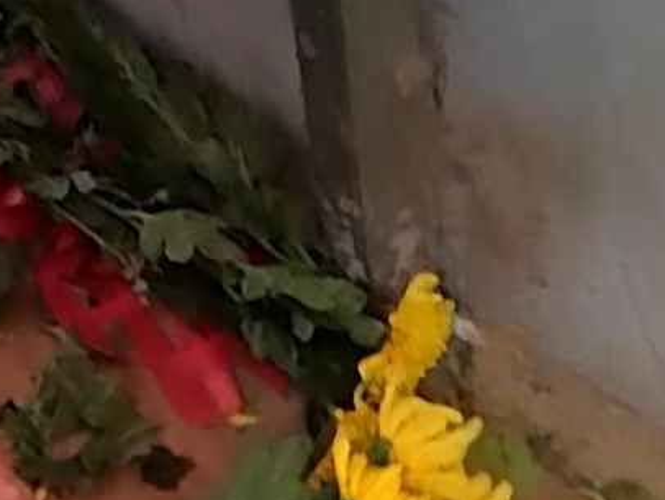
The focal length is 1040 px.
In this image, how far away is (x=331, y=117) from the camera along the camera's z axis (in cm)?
65.3

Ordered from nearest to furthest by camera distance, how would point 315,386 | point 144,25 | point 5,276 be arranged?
point 315,386
point 5,276
point 144,25

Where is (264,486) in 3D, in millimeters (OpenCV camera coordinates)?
(-30, 106, 471)

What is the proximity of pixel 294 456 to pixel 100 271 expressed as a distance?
0.777 feet

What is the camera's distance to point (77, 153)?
688mm

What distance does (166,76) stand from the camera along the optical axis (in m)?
0.738

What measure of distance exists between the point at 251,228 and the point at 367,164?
8.4 cm

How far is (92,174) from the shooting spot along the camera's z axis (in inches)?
25.98

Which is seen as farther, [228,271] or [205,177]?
[205,177]

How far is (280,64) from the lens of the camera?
67.5 cm

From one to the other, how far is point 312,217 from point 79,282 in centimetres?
16.6

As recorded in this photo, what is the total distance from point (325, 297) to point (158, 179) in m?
0.190

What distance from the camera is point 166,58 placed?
742mm

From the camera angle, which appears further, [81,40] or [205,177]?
[81,40]

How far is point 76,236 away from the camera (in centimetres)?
66.6

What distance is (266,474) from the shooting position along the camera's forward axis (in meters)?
0.474

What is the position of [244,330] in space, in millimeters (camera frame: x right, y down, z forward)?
(-50, 46, 601)

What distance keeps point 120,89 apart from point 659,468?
0.430 metres

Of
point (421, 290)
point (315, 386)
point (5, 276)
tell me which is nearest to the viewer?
point (421, 290)

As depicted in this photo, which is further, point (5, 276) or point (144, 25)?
point (144, 25)

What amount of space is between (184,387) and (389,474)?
0.722ft

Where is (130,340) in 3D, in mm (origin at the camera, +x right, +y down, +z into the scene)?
(-126, 56, 652)

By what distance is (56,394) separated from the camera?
0.642 metres
